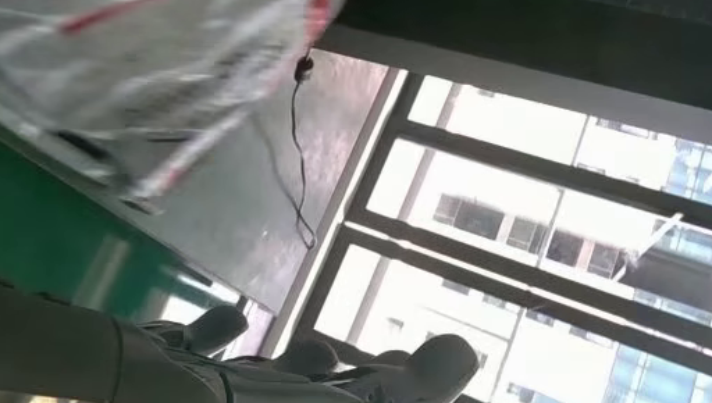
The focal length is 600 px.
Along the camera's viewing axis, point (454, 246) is 3.16 m out.
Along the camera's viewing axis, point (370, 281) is 3.18 m out.
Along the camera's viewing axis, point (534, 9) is 0.34 m out.
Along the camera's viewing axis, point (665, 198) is 2.96 m out.
